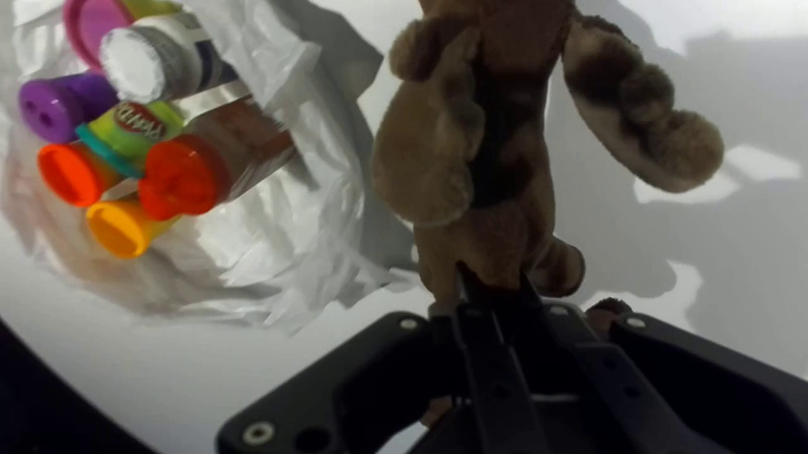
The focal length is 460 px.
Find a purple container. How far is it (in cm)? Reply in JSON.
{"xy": [63, 101], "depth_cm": 31.9}
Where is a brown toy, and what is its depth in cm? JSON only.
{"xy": [475, 73], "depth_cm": 12.8}
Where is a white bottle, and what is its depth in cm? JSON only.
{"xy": [164, 64], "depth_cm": 24.7}
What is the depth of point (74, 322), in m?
0.571
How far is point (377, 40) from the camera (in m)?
0.293
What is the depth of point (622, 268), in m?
0.323
